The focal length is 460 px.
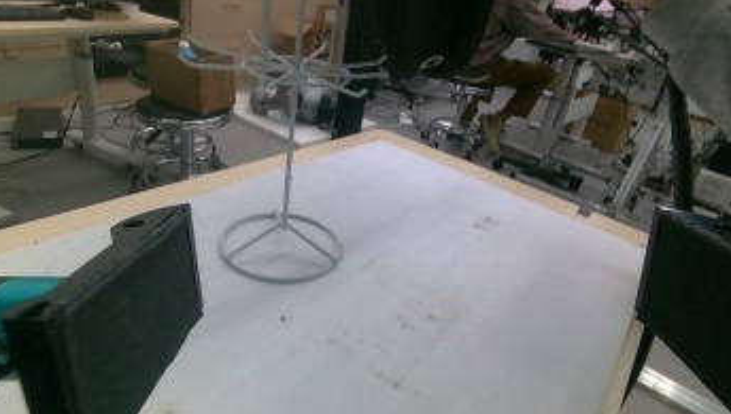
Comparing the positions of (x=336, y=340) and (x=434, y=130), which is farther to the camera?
(x=434, y=130)

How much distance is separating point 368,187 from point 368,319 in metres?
0.302

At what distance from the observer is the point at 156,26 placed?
1653 mm

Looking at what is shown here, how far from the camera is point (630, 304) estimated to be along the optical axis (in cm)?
54.1

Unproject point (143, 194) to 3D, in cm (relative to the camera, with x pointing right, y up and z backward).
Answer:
(-28.0, 1.6, -58.3)

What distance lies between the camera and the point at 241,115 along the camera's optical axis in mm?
2884

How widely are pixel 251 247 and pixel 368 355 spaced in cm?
19.3

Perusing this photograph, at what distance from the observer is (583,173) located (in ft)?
9.767

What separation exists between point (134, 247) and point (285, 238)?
1.571 ft

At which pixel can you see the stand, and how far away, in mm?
(279, 249), 524 mm

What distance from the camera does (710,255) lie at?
7.7 centimetres

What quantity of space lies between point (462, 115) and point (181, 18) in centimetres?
193.0

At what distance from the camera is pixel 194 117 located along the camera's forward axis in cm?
151.2

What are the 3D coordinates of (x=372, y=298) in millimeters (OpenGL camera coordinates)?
(8, -93, -475)

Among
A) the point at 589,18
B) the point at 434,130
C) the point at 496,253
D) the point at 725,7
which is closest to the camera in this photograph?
the point at 725,7

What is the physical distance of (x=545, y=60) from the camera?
2.842 m

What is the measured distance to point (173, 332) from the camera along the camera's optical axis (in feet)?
0.256

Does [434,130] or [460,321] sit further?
[434,130]
